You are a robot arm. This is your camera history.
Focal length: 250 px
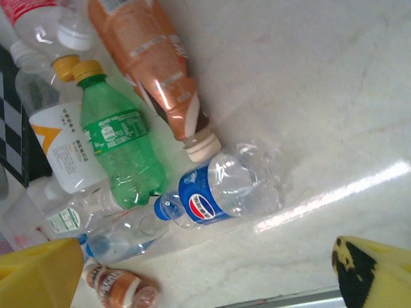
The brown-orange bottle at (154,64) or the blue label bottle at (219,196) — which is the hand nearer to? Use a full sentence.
Between the brown-orange bottle at (154,64) and the blue label bottle at (219,196), the end effector is closest to the blue label bottle.
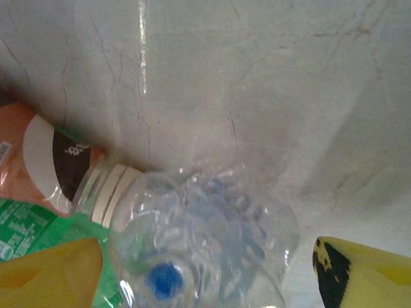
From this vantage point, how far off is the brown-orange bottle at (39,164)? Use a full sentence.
The distance between the lens and the brown-orange bottle at (39,164) is 10.8 centimeters.
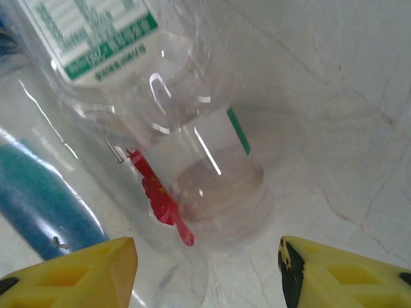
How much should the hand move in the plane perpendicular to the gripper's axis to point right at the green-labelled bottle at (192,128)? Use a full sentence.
Relative to where the gripper currently aims, the green-labelled bottle at (192,128) lies 0.5 centimeters left and 4.3 centimeters up.
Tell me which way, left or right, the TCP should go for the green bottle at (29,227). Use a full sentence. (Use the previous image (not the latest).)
Horizontally, the green bottle at (29,227) is offset from the gripper to the left.
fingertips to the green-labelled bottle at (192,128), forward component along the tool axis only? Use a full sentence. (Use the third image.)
The gripper's remaining advance to be level with the green-labelled bottle at (192,128) is 1.2 centimeters.
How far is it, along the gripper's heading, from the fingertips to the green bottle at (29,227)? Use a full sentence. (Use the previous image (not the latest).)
For the fingertips to be even with the green bottle at (29,227), the arm must advance 5.3 centimeters.
